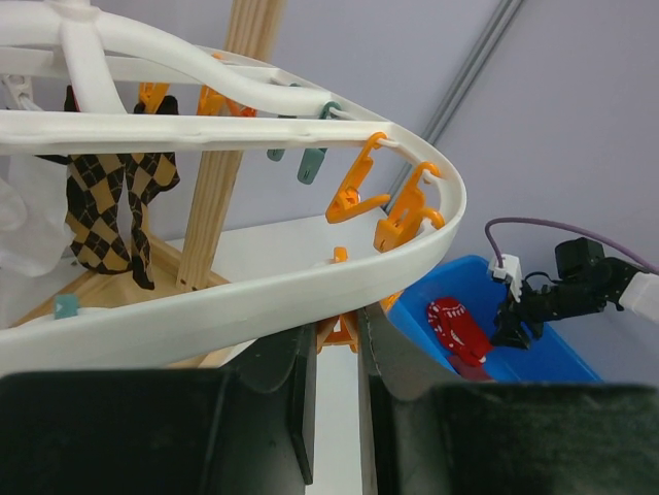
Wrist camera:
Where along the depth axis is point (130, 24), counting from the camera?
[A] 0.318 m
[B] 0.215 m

B

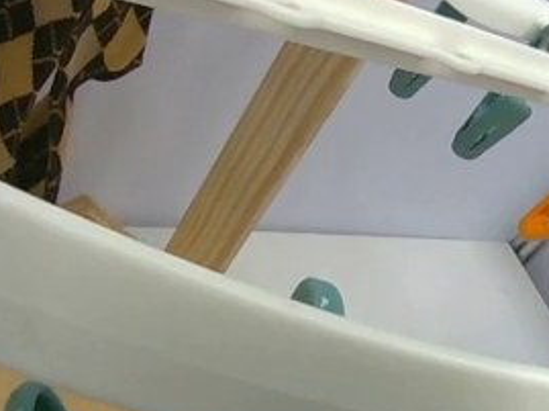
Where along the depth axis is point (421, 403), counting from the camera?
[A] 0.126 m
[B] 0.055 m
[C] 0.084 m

C

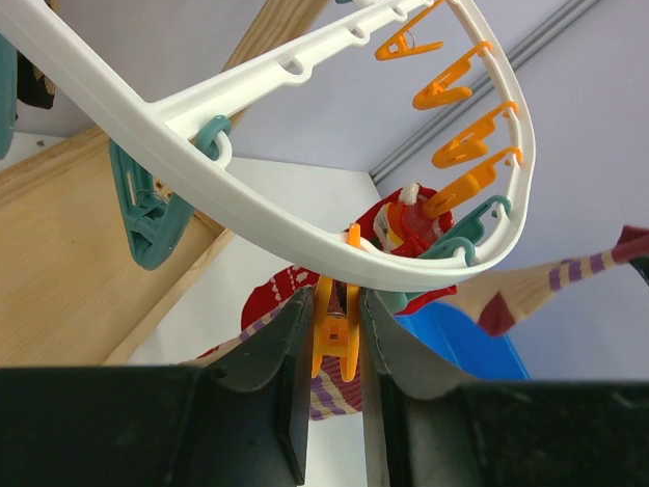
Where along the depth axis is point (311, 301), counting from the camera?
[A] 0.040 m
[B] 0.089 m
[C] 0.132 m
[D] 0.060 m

C

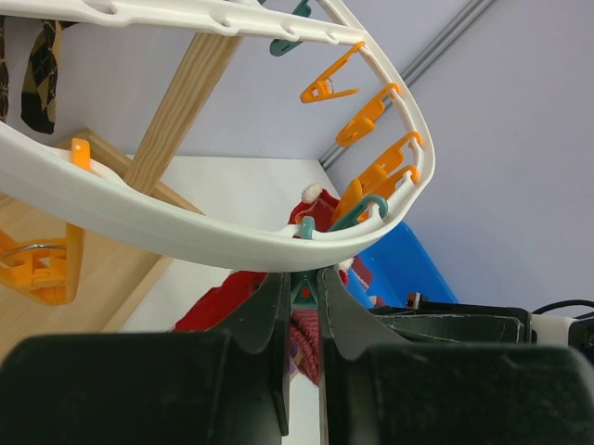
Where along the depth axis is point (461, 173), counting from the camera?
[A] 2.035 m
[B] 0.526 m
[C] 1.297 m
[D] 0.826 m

D

